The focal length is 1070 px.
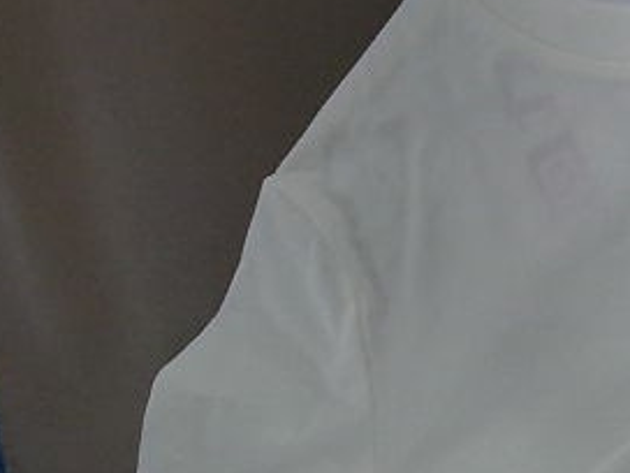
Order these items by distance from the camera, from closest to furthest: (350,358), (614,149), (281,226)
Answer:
(614,149) → (350,358) → (281,226)

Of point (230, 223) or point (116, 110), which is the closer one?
point (230, 223)

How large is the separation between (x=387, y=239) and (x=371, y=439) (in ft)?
0.25

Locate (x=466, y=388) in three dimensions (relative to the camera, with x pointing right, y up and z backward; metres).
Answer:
(0.055, -0.055, -0.382)

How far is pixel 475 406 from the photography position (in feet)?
1.24

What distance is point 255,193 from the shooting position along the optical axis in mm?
455

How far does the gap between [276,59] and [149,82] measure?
72 mm

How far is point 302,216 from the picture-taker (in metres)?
0.44

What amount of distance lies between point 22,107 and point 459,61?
242mm

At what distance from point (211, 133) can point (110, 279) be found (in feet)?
0.27

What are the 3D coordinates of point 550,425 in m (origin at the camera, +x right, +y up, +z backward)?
(0.081, -0.065, -0.362)

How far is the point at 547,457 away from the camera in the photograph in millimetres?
360

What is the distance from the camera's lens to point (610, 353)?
354mm

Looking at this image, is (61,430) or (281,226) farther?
(61,430)

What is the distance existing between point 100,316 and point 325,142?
0.14 m

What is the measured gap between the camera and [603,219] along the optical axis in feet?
1.20

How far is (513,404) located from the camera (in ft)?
1.22

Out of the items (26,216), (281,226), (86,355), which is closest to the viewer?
(281,226)

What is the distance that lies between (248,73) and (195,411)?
0.14 m

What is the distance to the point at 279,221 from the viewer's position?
0.44 m

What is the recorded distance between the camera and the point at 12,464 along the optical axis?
20.15 inches

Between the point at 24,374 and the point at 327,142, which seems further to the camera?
the point at 24,374

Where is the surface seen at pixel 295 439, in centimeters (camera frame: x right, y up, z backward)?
(-0.8, -8.1, -42.2)
